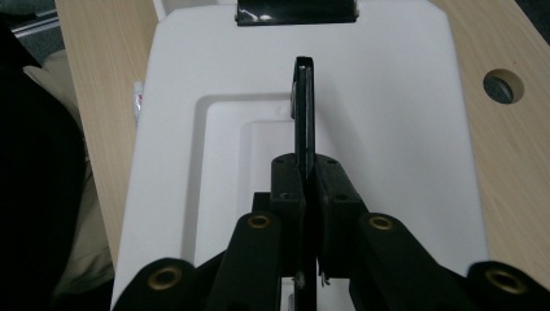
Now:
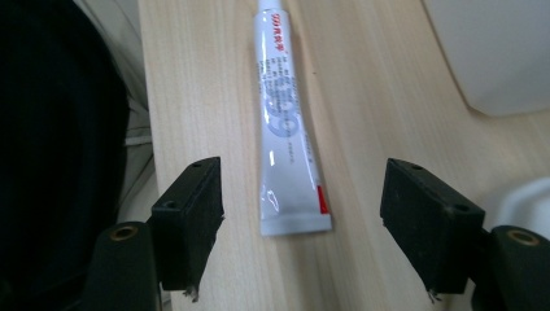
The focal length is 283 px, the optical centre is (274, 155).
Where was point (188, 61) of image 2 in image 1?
[102, 113]
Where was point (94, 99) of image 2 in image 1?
[51, 135]
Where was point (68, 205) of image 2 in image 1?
[42, 196]
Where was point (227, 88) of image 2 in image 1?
[122, 125]
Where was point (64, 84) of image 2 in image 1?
[31, 129]
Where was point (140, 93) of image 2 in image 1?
[80, 129]
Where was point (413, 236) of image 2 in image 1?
on the gripper
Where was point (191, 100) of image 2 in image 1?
[105, 132]
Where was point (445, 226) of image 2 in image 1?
on the gripper
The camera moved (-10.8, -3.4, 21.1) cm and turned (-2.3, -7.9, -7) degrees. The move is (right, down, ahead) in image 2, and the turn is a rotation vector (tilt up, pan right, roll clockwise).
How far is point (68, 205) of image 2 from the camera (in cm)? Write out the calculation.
In image 1: (42, 196)
Lens distortion: small
With the camera's turn undone = (42, 196) rotated by (2.3, 7.9, 7) degrees = (99, 158)
Shift in y = 158 − 205 = -47 px
Pixels from centre = 158 − 155 = 3 px
Depth = (focal length × move down − pixels from centre × move ahead) ÷ shift = (283 × (-3.4) − 3 × 21.1) ÷ (-47) = (-962.2 − 63.3) ÷ (-47) = -1025.5 ÷ (-47) = 21.8 cm
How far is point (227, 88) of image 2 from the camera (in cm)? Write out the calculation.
In image 1: (122, 125)
Lens distortion: small
With the camera's turn undone = (122, 125) rotated by (2.3, 7.9, 7) degrees = (173, 101)
Shift in x = 173 − 227 = -54 px
Pixels from centre = 173 − 274 = -101 px
Depth = (focal length × move right − pixels from centre × move ahead) ÷ shift = (283 × (-10.8) − (-101) × 21.1) ÷ (-54) = (-3056.4 − (-2131.1)) ÷ (-54) = -925.3 ÷ (-54) = 17.1 cm
